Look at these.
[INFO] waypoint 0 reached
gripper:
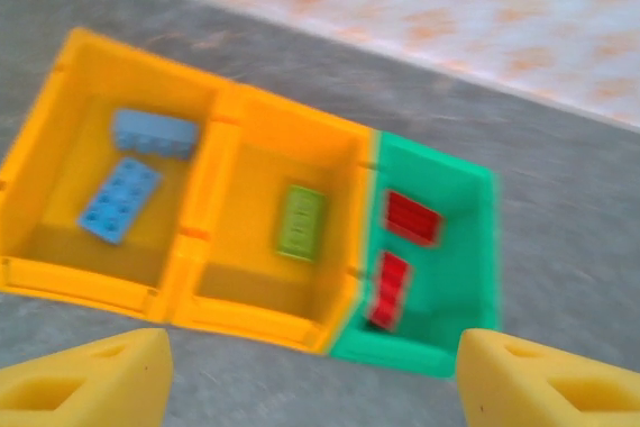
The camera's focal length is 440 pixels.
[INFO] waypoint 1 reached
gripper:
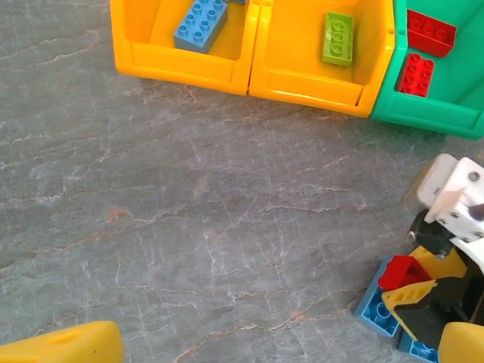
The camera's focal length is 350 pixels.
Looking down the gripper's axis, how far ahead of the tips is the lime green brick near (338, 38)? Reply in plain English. Ignoring sideways offset, the lime green brick near (338, 38) is ahead of the fingertips along the approach axis by 360 mm.
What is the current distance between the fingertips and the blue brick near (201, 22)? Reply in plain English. The blue brick near (201, 22) sits 342 mm from the gripper's fingertips.
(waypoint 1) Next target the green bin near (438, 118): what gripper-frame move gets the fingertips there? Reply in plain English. To land the fingertips on the green bin near (438, 118), translate the gripper 154 mm right, 7 mm up and 276 mm forward.
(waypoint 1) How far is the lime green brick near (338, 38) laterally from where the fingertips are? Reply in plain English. Seen from the wrist camera, the lime green brick near (338, 38) is offset from the fingertips by 63 mm right.
